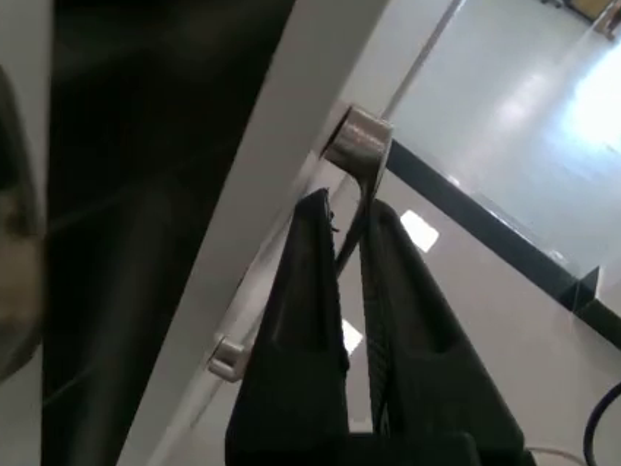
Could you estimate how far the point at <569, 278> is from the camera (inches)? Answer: 65.8
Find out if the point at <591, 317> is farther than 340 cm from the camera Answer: no
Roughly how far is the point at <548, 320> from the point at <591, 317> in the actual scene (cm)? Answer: 14.3
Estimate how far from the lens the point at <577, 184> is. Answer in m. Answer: 2.346
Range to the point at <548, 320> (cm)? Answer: 145.1
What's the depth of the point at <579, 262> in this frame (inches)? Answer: 71.3
